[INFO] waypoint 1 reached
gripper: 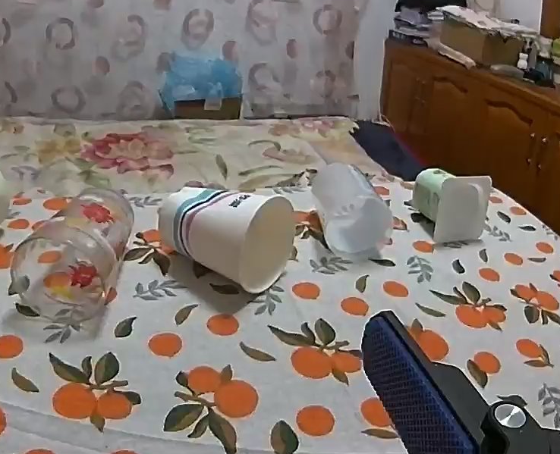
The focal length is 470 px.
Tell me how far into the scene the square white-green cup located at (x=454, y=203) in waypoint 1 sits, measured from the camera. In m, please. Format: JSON {"result_m": 0.418}
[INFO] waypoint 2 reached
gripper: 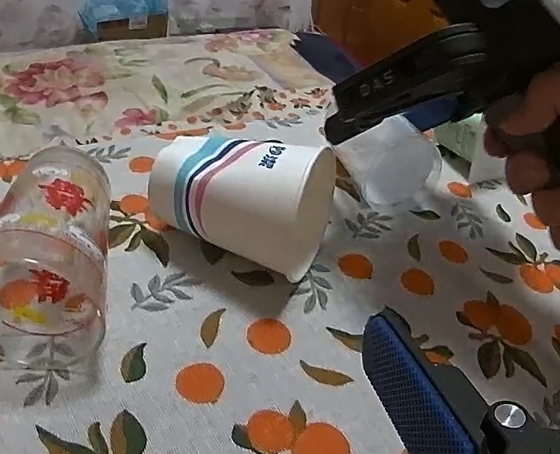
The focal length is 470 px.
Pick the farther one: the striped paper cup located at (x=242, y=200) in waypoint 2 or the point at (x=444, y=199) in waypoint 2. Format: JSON {"result": "point at (x=444, y=199) in waypoint 2"}
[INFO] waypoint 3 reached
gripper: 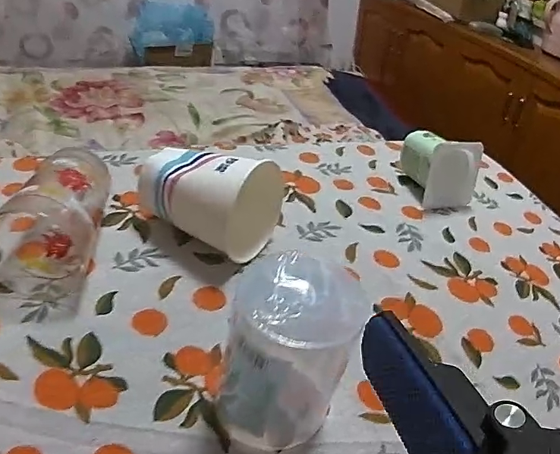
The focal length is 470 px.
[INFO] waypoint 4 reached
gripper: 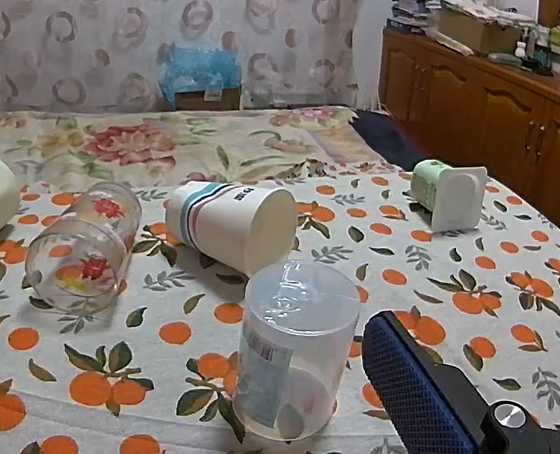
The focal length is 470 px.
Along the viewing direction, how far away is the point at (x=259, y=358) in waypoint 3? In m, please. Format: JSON {"result_m": 0.175}
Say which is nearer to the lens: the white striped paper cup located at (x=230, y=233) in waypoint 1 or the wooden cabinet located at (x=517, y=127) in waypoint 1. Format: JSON {"result": "white striped paper cup"}
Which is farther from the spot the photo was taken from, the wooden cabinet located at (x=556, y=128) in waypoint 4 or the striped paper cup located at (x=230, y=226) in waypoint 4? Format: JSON {"result": "wooden cabinet"}
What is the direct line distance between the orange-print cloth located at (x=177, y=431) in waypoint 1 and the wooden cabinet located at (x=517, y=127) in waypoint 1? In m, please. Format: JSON {"result_m": 1.673}
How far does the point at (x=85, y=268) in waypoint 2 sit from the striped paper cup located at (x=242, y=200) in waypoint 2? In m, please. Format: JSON {"result_m": 0.082}
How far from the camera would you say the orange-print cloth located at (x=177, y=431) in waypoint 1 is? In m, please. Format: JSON {"result_m": 0.226}
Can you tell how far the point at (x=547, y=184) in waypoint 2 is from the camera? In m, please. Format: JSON {"result_m": 0.199}
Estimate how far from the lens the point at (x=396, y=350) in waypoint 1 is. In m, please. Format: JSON {"result_m": 0.100}
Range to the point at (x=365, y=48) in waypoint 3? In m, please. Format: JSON {"result_m": 2.315}
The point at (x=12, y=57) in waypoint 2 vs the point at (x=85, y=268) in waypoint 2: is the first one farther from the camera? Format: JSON {"result": true}
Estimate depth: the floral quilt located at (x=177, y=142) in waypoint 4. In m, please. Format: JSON {"result_m": 1.307}
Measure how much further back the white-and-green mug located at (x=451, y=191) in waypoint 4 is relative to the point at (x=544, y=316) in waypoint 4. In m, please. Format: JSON {"result_m": 0.091}
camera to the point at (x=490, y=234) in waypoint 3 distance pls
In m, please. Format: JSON {"result_m": 0.401}
